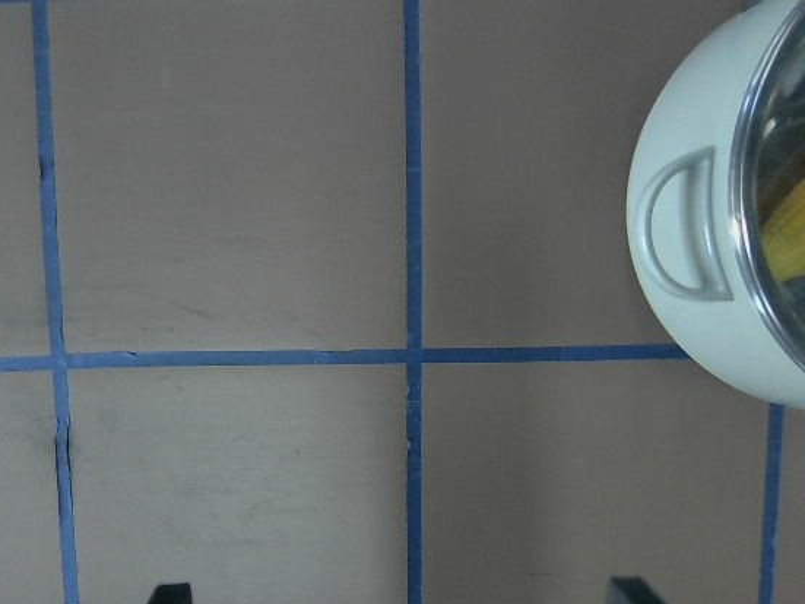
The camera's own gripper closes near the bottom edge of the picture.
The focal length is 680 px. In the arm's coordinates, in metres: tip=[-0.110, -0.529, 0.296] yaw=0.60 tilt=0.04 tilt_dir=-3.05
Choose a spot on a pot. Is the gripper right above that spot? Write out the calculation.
Pot: at (715, 205)
Where the gripper would land: (376, 402)
Offset right in the picture ≈ 0.153 m
Offset up in the picture ≈ 0.111 m
Picture right, in the arm's axes = (cos(yaw), sin(yaw)) = (cos(0.60), sin(0.60)) = (0.825, 0.565)
Picture up, in the arm's axes = (-sin(yaw), cos(yaw)) = (-0.565, 0.825)
Move = offset right × picture right + offset up × picture up = 0.153 × (0.825, 0.565) + 0.111 × (-0.565, 0.825) = (0.064, 0.178) m
New position = tip + move = (-0.110, -0.529) + (0.064, 0.178) = (-0.046, -0.351) m
Distance to move = √(0.064² + 0.178²) = 0.189 m
Lined up (within 0.02 m)? 0.189 ≥ 0.02, so no
